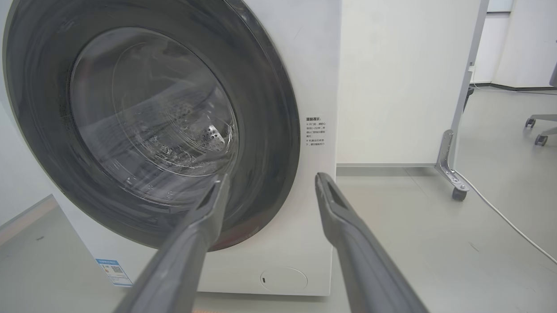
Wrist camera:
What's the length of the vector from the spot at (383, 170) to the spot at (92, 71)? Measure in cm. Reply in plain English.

approx 121.9 cm

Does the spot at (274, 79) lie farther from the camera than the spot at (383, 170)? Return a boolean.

false

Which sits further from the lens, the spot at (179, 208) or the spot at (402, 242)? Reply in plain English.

The spot at (402, 242) is further.

